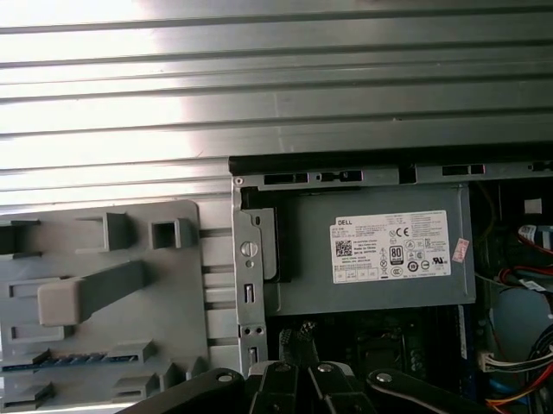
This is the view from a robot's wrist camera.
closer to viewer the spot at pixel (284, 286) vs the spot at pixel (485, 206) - the spot at pixel (284, 286)
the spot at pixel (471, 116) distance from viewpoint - 38.5 cm
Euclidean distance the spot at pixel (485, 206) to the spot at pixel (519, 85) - 17.2 cm
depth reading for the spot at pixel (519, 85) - 38.7 cm
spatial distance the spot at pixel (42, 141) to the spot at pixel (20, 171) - 4.1 cm
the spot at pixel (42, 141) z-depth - 37.8 cm
